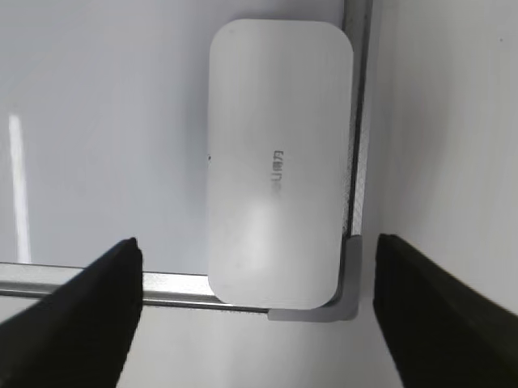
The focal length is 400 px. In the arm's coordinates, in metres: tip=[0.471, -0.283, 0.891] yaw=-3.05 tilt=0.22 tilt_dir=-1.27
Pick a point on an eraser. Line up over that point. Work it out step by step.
Eraser: pixel (278, 162)
Spot straight below the gripper: (260, 206)
Error right in the picture ≈ 0.008 m
Error up in the picture ≈ 0.020 m
Picture right, in the arm's axes = (cos(yaw), sin(yaw)) = (cos(-3.05), sin(-3.05)) = (-0.996, -0.091)
Picture up, in the arm's axes = (-sin(yaw), cos(yaw)) = (0.091, -0.996)
Move = error right * picture right + error up * picture up = 0.008 * (-0.996, -0.091) + 0.020 * (0.091, -0.996) = (-0.006, -0.021) m
Target = tip + move = (0.471, -0.283) + (-0.006, -0.021) = (0.465, -0.304) m
Length of the move = sqrt((-0.006)^2 + (-0.021)^2) = 0.022 m
Lined up before moving (within 0.02 m)? 0.022 >= 0.02, so no
